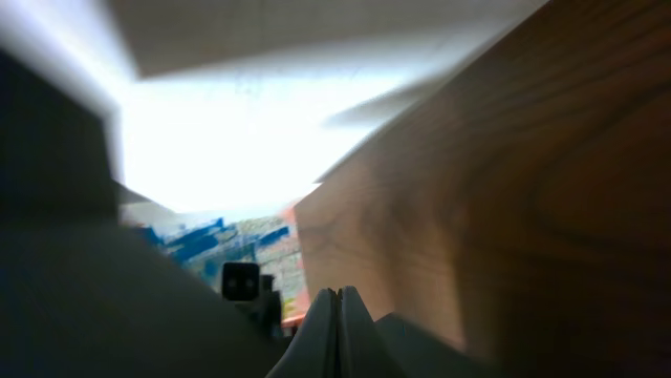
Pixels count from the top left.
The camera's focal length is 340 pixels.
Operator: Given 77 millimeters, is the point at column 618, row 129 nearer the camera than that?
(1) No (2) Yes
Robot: (1)
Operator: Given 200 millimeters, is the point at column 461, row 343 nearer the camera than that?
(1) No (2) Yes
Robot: (1)
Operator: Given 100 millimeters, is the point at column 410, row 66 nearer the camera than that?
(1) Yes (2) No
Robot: (2)
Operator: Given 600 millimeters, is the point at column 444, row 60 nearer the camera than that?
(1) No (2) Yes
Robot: (2)
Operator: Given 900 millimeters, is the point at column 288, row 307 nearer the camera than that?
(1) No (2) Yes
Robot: (1)
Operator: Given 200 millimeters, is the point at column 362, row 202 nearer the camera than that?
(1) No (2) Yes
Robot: (1)
